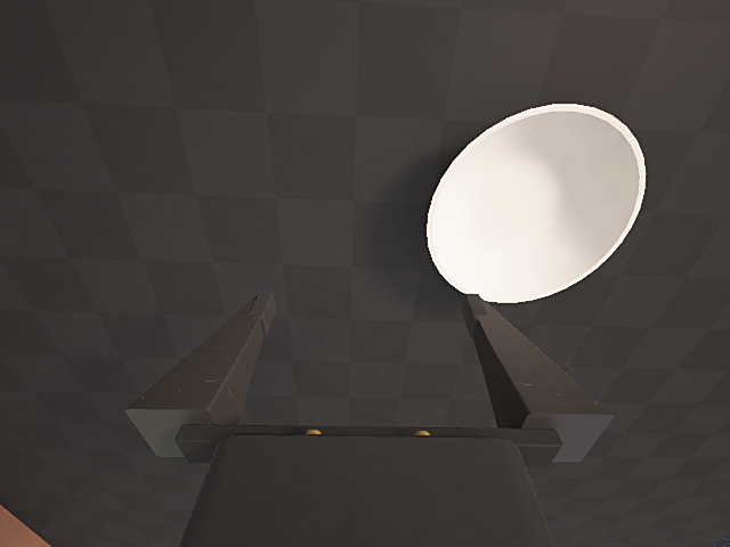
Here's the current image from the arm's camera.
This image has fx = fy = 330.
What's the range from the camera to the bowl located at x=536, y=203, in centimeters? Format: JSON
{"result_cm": 21.1}
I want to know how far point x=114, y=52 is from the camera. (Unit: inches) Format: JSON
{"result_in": 6.6}
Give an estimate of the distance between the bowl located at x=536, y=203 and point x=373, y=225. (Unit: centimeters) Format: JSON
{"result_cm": 10.5}
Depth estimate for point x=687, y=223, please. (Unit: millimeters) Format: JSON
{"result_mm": 224}
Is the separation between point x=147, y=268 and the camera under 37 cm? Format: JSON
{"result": true}
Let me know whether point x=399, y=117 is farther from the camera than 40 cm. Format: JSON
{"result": false}
